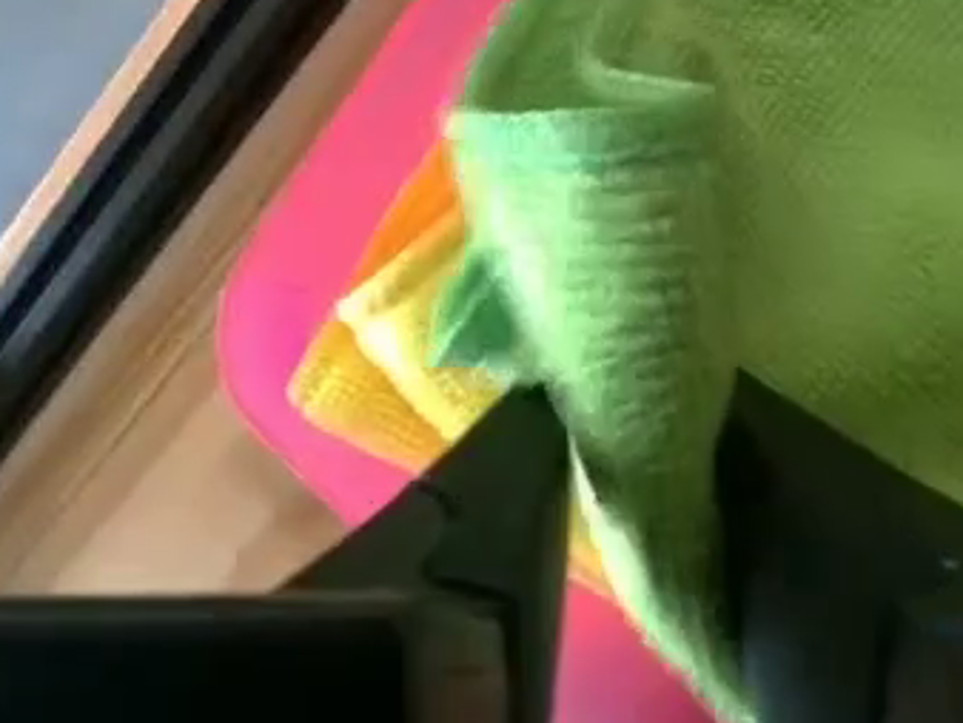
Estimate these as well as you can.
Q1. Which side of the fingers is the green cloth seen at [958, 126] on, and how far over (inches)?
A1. 1.9 inches right

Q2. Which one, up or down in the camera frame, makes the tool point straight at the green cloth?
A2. Up

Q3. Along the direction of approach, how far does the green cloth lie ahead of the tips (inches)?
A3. Roughly 1.4 inches

